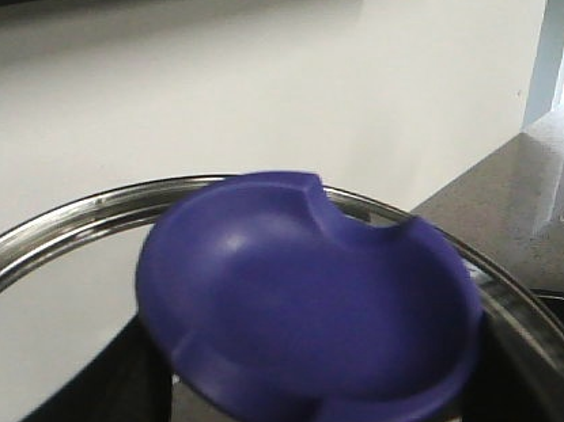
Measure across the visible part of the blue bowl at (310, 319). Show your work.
Actual span ≈ 5.6 cm
Edges: (144, 243), (467, 376)
Span in the image = sqrt((467 - 144)^2 + (376 - 243)^2) = 349 px
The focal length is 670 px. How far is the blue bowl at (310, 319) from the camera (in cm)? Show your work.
Depth = focal length * actual span / span in the image = 670 * 5.6 / 349 = 10.8 cm
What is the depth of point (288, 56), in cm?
47.8
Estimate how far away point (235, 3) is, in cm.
42.2
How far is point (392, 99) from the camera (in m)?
0.613
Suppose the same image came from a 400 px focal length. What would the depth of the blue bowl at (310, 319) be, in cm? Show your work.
Depth = focal length * actual span / span in the image = 400 * 5.6 / 349 = 6.4 cm
